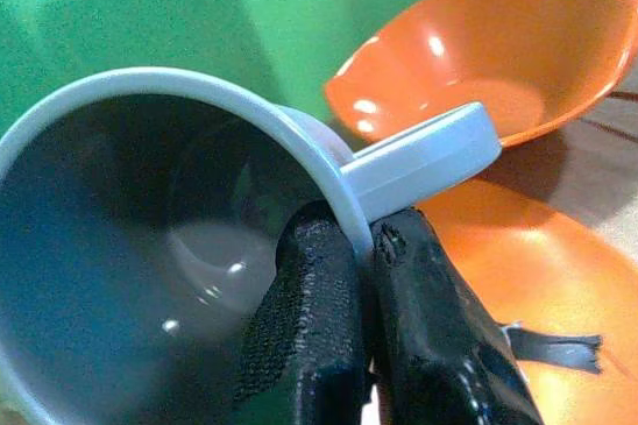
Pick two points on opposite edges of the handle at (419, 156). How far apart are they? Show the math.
True size ≈ 1.3 cm
Edges: (408, 130), (436, 192)
Apparent size = √((436 − 408)² + (192 − 130)²) = 68 px
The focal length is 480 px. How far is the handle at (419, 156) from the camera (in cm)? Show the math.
Depth = focal length × true size ÷ apparent size = 480 × 1.3 ÷ 68 = 9.2 cm
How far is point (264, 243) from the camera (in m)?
0.142
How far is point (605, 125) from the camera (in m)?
0.311
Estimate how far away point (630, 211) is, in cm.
25.8
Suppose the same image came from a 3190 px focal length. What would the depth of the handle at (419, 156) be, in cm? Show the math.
Depth = focal length × true size ÷ apparent size = 3190 × 1.3 ÷ 68 = 61.0 cm
